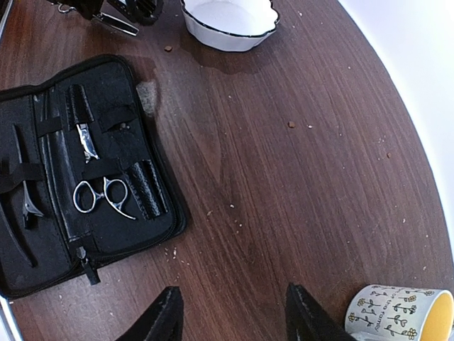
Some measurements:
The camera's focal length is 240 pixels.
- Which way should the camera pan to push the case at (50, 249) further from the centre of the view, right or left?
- right
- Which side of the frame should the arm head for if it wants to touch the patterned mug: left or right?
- right
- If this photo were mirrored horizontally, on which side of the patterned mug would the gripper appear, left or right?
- right
